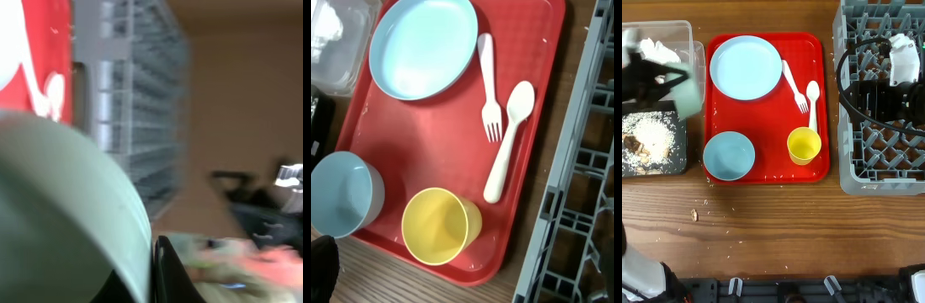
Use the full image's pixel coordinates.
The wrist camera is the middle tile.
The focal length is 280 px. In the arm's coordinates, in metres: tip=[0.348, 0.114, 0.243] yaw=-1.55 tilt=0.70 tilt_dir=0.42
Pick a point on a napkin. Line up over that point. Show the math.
Napkin: at (318, 17)
Going straight down, the gripper lands at: (536, 220)
Gap right in the image ≈ -0.285 m
Gap up in the image ≈ 0.281 m
Image right, in the arm's axes = (cos(yaw), sin(yaw)) = (cos(-1.55), sin(-1.55)) = (0.021, -1.000)
Image up, in the arm's axes = (-sin(yaw), cos(yaw)) = (1.000, 0.021)
Move = gap right × image right + gap up × image up = -0.285 × (0.021, -1.000) + 0.281 × (1.000, 0.021) = (0.275, 0.291) m
New position = tip + move = (0.348, 0.114) + (0.275, 0.291) = (0.623, 0.405) m
Length of the move = √(0.275² + 0.291²) = 0.400 m
Lined up already (within 0.02 m)? 0.400 ≥ 0.02, so no
